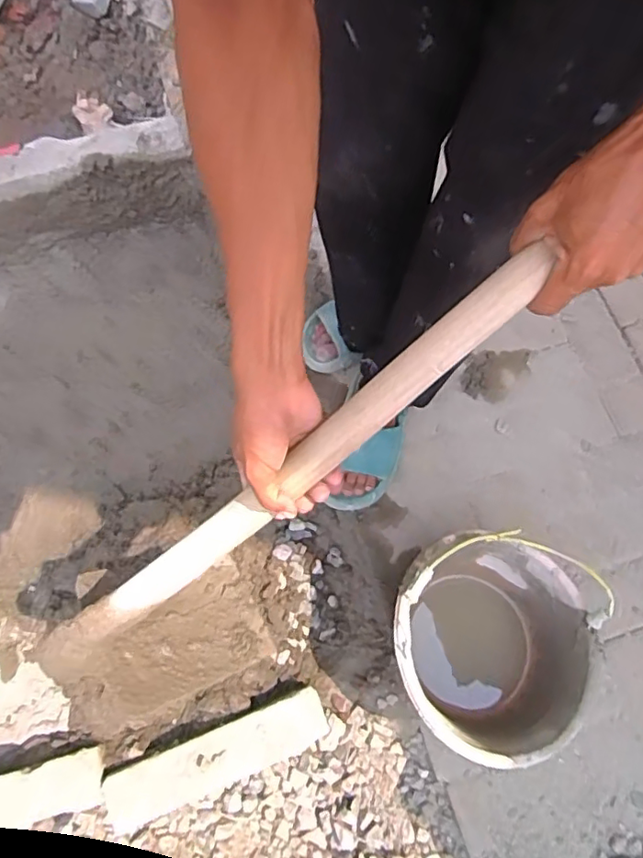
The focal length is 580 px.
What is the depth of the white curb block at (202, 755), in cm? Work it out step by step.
Edges: (106, 810), (325, 713)
Real size ≈ 35.0 cm
Size in the image = √((325 - 106)² + (810 - 713)²) = 240 px
Distance = focal length × real size / size in the image = 580 × 35.0 / 240 = 84.6 cm
